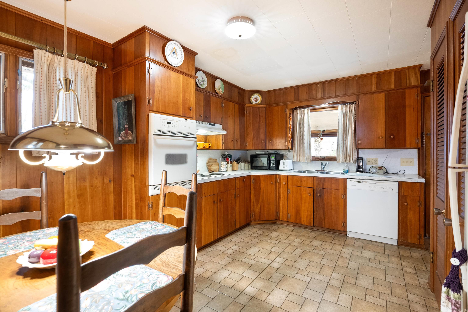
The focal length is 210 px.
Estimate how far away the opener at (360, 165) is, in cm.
347.8
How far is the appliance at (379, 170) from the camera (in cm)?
331.5
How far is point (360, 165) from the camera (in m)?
3.425
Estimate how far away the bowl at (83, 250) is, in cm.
98.0
